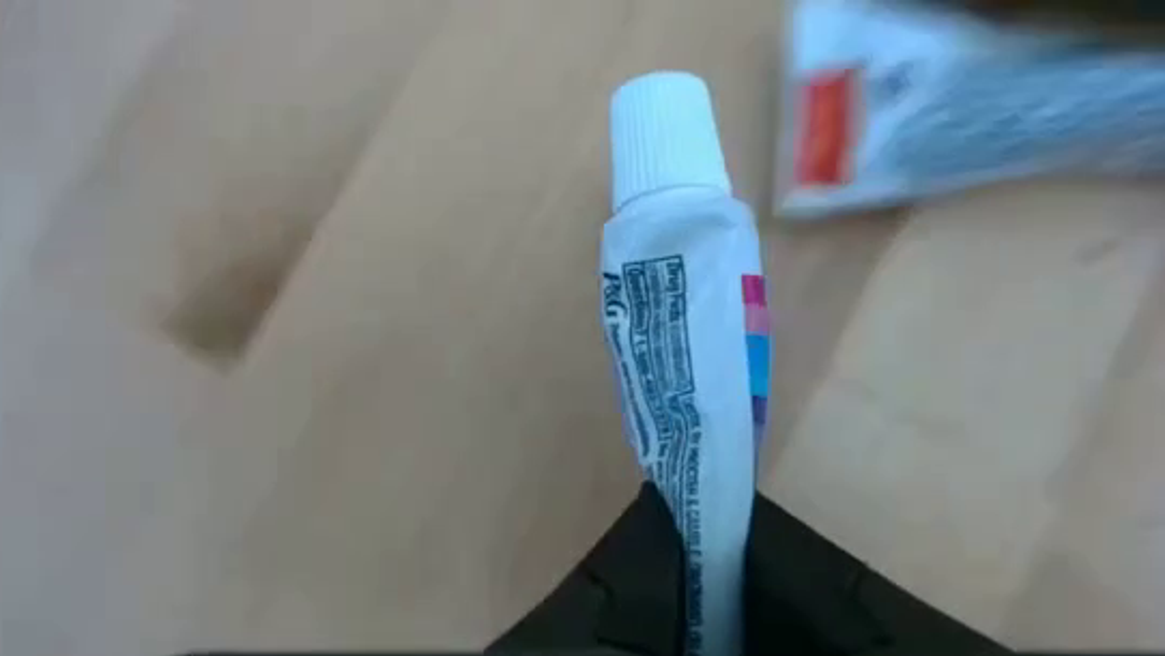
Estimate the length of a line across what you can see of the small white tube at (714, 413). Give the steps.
True size ≈ 1.8 cm
Opposite edges: (627, 422), (764, 409)
Apparent size = √((764 - 627)² + (422 - 409)²) = 138 px
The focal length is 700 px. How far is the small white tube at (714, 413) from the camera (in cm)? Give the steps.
Depth = focal length × true size / apparent size = 700 × 1.8 / 138 = 9.1 cm
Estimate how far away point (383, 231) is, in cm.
12.8
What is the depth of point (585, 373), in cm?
12.4
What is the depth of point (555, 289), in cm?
12.5
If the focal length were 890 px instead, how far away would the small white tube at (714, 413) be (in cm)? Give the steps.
Depth = focal length × true size / apparent size = 890 × 1.8 / 138 = 11.6 cm
